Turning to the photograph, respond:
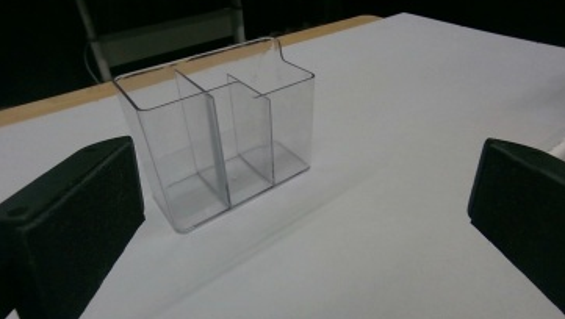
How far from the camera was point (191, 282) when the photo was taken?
0.707 feet

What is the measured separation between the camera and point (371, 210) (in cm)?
26.2

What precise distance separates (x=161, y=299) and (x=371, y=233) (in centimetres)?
14.6

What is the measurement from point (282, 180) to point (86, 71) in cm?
172.2

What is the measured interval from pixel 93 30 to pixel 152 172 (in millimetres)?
1580

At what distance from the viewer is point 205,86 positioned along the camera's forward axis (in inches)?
10.60

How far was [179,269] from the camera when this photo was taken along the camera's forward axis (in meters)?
0.224

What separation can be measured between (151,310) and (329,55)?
444 millimetres

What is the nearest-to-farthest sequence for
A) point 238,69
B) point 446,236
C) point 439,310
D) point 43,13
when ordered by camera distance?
point 439,310 < point 446,236 < point 238,69 < point 43,13

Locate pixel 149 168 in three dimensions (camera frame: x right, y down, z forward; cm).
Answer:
(-8.8, 0.6, 22.4)

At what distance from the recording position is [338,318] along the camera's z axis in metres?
0.194

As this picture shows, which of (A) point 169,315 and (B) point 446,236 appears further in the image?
(B) point 446,236

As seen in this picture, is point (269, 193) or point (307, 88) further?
point (269, 193)

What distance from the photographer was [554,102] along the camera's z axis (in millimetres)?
388

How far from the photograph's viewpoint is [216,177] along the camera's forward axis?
0.240 metres

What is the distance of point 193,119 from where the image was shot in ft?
0.671

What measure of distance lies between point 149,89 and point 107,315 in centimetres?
14.9

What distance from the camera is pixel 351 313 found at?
0.642 ft

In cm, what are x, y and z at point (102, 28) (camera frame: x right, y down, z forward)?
(-87.5, -63.5, 164.4)

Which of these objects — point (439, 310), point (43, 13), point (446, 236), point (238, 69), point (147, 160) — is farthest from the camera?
point (43, 13)

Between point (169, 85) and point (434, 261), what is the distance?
8.72 inches

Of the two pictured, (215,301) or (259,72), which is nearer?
(215,301)

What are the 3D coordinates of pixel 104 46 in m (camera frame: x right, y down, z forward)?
(-0.836, -0.532, 1.585)
